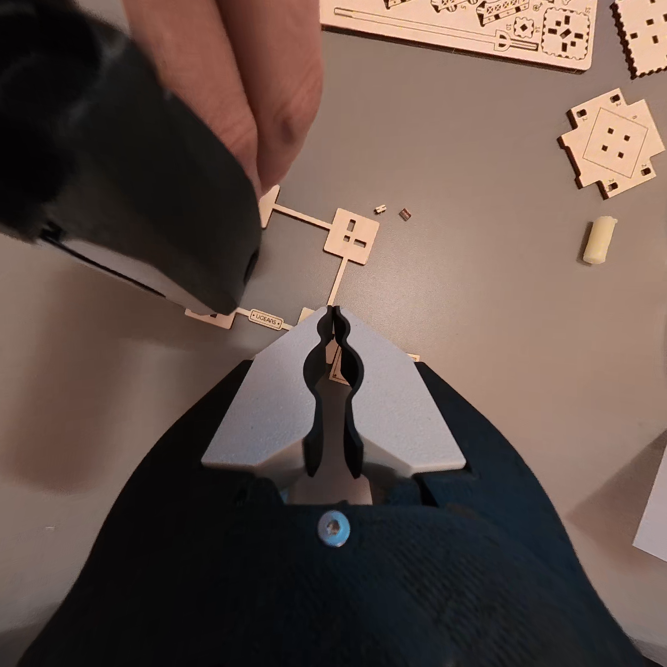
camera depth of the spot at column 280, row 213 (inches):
6.2
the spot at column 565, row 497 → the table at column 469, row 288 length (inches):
5.4
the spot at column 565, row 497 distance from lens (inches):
6.5
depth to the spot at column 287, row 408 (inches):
3.1
